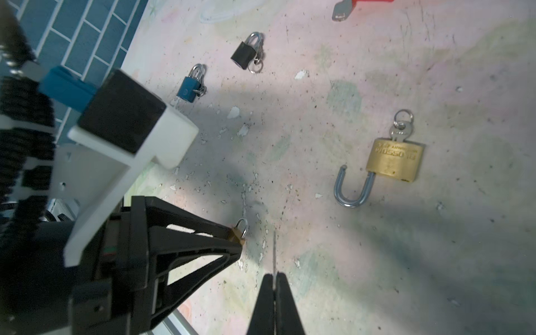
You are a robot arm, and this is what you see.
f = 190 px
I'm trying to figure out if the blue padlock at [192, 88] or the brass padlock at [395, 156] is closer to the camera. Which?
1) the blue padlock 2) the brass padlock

2)

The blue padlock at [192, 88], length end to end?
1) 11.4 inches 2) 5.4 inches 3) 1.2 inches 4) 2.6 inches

4)

